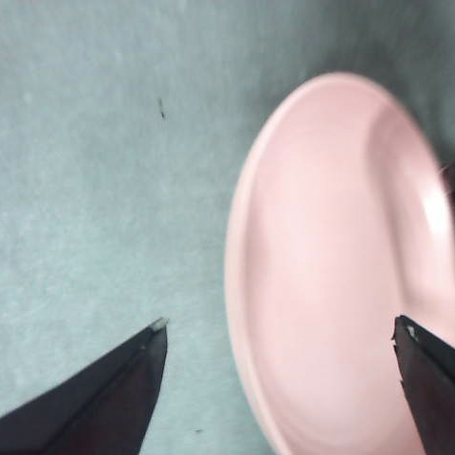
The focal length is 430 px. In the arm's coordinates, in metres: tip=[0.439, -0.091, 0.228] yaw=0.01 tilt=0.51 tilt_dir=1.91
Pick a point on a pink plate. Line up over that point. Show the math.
Pink plate: at (341, 264)
Going straight down, the gripper lands at: (322, 306)
Offset right in the picture: about 0.010 m
Offset up in the picture: about 0.023 m
Picture right, in the arm's axes = (cos(yaw), sin(yaw)) = (cos(0.01), sin(0.01)) = (1.000, 0.010)
Picture up, in the arm's axes = (-sin(yaw), cos(yaw)) = (-0.010, 1.000)
Move = offset right * picture right + offset up * picture up = 0.010 * (1.000, 0.010) + 0.023 * (-0.010, 1.000) = (0.010, 0.023) m
New position = tip + move = (0.439, -0.091) + (0.010, 0.023) = (0.449, -0.068) m
Distance to move = sqrt(0.010^2 + 0.023^2) = 0.025 m
Already lined up (within 0.02 m)? 0.025 >= 0.02, so no
